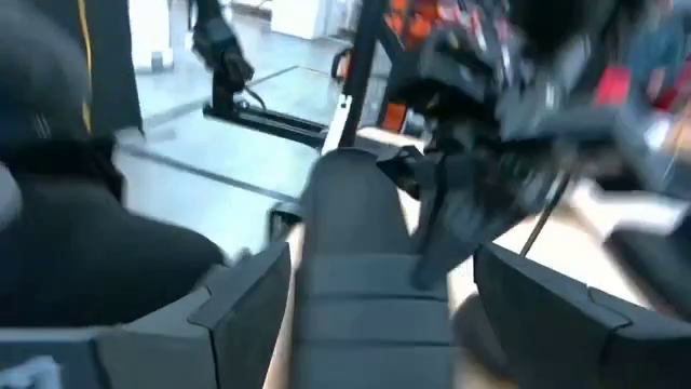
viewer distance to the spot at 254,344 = 7.7 cm
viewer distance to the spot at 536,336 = 7.6 cm
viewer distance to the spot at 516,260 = 8.7 cm
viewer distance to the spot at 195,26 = 55.9 cm
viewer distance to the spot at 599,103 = 16.1 cm
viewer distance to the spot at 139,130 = 193.2 cm
